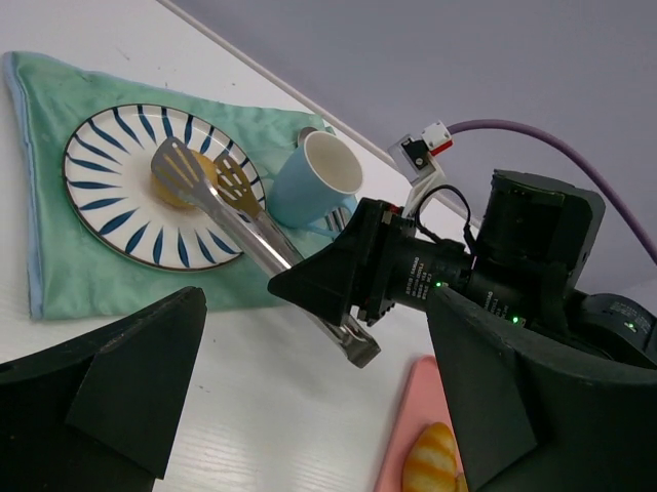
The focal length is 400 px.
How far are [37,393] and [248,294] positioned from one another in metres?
0.355

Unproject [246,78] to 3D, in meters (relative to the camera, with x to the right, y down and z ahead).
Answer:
(-0.124, -0.254, 0.585)

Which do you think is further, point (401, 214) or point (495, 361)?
point (401, 214)

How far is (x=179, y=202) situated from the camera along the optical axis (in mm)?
398

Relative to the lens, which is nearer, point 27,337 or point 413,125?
point 27,337

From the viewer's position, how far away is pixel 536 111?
617 mm

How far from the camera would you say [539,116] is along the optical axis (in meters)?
0.622

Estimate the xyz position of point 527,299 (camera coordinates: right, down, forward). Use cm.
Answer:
(13.4, 3.3, 27.3)

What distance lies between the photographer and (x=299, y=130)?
0.581 metres

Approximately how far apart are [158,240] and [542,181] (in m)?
0.328

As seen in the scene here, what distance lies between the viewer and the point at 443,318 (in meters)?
0.131

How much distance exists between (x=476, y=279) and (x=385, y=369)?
236mm

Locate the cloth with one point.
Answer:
[46,112]

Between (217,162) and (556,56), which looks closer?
(217,162)

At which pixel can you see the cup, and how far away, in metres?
(313,195), 0.431 metres

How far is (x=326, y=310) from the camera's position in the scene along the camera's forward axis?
0.317m

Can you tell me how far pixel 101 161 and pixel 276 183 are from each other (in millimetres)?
177

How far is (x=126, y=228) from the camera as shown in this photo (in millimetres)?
368

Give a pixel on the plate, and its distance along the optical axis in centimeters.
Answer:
(103, 200), 36.6 centimeters

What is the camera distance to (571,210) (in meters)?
0.250
